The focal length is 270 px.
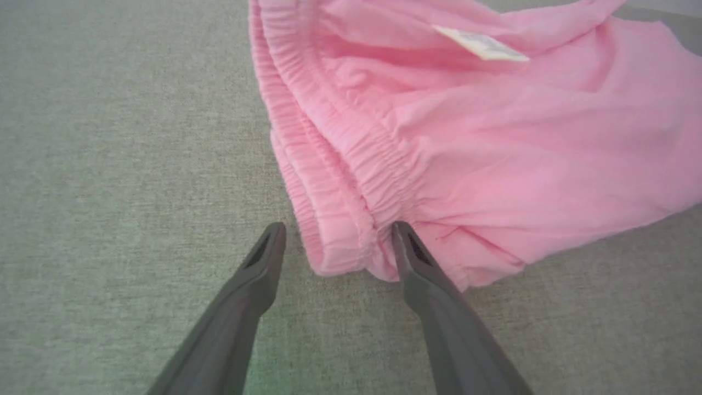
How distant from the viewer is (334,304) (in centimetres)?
10.3

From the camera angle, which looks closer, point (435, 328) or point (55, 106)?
point (435, 328)

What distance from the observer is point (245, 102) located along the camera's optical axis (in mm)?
143

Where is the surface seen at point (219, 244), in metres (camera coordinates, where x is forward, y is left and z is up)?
(0.108, 0.053, -0.014)

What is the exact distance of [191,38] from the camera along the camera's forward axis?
0.169m

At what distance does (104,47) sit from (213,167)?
12.9 centimetres

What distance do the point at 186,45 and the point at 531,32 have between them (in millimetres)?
214

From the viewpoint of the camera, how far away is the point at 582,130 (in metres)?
0.120

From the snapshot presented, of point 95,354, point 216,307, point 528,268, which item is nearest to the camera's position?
point 216,307

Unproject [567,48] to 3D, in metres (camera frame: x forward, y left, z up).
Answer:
(0.167, -0.141, 0.105)

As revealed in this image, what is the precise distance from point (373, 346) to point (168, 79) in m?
0.174

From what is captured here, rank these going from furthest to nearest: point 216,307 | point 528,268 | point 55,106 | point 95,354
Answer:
point 55,106 → point 528,268 → point 95,354 → point 216,307

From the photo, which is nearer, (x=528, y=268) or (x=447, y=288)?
(x=447, y=288)

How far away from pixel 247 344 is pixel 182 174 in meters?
0.088

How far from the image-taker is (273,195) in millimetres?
119

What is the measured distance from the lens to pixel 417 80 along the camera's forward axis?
11.8 centimetres

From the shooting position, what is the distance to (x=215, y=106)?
140 mm

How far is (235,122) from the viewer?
0.136 metres

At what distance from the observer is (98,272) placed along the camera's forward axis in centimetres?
10.1

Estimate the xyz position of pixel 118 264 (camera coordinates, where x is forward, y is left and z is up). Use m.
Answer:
(0.102, 0.091, -0.021)

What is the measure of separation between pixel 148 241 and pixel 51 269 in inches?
1.53

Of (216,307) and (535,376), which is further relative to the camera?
(535,376)

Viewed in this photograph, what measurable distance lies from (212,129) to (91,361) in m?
0.106
